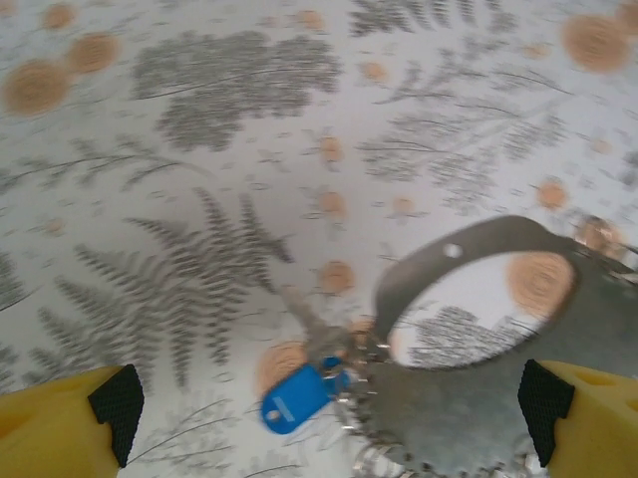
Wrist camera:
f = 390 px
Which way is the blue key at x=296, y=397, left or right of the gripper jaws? Left.
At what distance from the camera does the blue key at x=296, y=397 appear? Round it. 8 inches.
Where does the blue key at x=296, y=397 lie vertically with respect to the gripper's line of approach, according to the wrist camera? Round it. Down by 3 inches.
